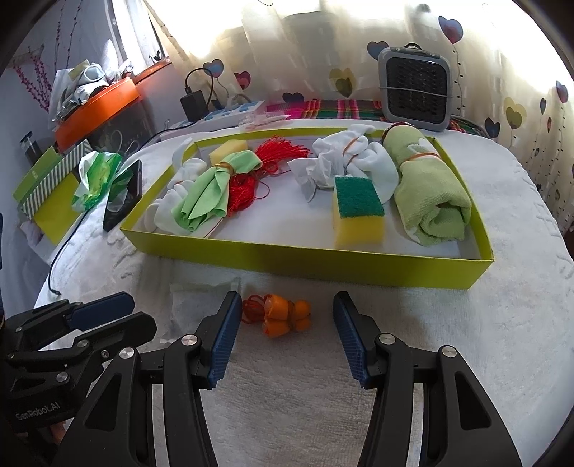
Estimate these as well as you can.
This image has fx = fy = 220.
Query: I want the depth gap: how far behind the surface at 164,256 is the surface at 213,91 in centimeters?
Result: 23
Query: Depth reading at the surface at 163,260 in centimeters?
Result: 17
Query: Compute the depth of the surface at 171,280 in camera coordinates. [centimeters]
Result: 16
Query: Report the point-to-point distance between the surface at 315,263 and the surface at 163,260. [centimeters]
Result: 14
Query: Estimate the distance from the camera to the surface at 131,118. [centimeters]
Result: 44
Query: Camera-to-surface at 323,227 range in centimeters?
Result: 16
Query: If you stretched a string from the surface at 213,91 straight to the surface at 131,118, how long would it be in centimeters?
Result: 27
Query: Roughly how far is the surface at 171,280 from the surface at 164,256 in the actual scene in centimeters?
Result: 3
